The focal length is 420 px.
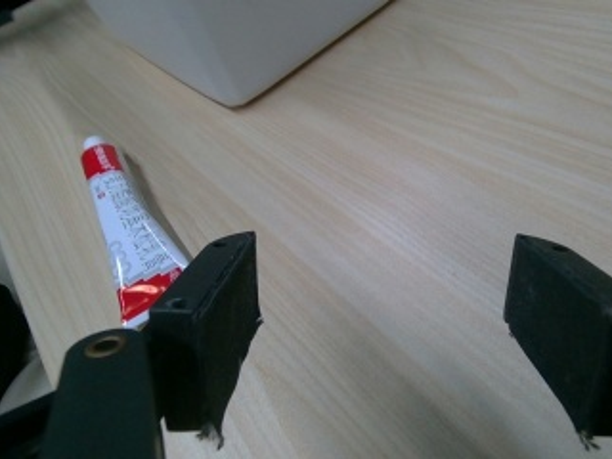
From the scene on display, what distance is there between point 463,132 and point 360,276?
0.09 meters

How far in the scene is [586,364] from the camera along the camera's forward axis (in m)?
0.07

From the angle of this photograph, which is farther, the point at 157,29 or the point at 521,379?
the point at 157,29

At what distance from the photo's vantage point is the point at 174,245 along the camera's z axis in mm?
192

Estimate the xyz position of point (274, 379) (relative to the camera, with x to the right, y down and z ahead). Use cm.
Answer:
(-1.1, 5.2, 14.6)

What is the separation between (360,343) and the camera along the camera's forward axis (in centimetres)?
14.4

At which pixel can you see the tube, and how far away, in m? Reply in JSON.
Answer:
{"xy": [131, 234], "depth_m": 0.193}

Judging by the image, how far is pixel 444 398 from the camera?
4.90 inches

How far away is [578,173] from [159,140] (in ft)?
0.74

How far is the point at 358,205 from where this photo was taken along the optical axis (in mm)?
182

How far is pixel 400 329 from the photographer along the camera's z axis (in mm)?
142

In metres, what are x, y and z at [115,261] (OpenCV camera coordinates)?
(-0.082, 0.014, 0.188)

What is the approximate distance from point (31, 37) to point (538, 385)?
0.55m

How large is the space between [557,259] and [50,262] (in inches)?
9.03

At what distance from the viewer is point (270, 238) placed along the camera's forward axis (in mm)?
185

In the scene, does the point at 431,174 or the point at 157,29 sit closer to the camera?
the point at 431,174

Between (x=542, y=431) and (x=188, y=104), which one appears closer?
(x=542, y=431)

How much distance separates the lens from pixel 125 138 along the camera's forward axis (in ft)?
0.90
